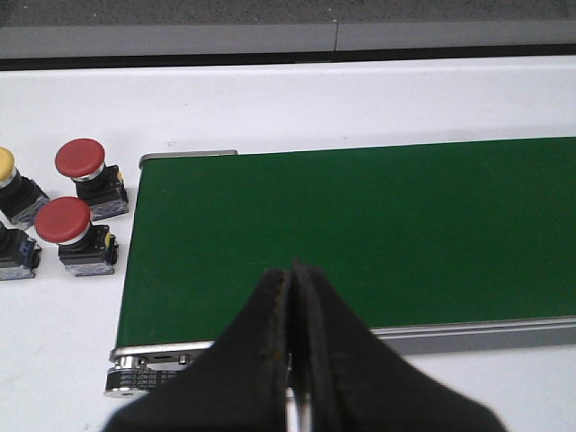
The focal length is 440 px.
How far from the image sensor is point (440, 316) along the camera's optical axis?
0.287 meters

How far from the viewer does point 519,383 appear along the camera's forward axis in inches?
12.95

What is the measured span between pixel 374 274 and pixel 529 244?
0.375 ft

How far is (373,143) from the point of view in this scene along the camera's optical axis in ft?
1.494

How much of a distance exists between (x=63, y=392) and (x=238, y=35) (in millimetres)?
379

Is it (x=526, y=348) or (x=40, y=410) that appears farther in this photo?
(x=526, y=348)

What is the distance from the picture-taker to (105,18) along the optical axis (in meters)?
0.464

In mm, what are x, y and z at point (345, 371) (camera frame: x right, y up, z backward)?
(8, -26, -66)

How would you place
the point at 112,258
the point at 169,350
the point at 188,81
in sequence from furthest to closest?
1. the point at 188,81
2. the point at 112,258
3. the point at 169,350

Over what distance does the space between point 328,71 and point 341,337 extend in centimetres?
47.0

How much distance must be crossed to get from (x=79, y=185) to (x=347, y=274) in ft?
0.754

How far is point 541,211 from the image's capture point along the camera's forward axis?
0.331 m

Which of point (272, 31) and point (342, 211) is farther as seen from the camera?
point (272, 31)

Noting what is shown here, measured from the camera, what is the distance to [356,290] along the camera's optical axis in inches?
11.69

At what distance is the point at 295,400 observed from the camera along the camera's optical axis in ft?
0.314

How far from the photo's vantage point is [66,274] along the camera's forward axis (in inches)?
14.70

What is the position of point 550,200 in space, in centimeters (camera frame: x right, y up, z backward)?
(19.7, -0.3, -33.6)

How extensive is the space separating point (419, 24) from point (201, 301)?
38.3 cm

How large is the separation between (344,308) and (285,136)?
14.92 inches

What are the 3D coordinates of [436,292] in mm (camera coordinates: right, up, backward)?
(98, -64, -296)

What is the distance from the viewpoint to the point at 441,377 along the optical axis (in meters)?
0.346

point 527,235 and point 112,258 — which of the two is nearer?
point 527,235

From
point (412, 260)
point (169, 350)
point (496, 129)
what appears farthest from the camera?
point (496, 129)
